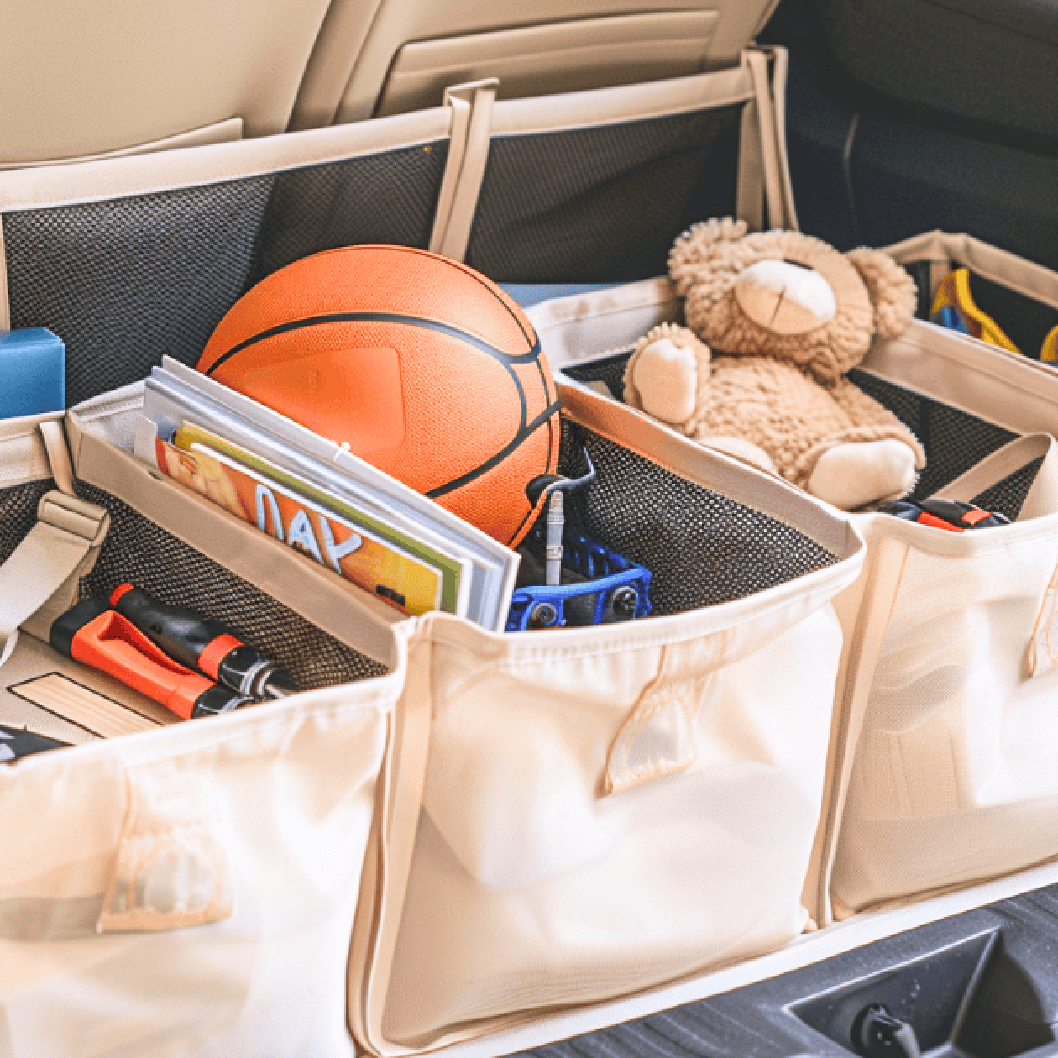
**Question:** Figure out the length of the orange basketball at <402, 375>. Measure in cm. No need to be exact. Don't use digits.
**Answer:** twenty-four centimetres

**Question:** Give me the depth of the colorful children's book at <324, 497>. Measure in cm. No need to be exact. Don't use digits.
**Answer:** one hundred thirty-nine centimetres

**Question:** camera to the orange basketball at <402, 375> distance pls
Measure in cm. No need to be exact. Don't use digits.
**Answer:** one hundred forty-eight centimetres

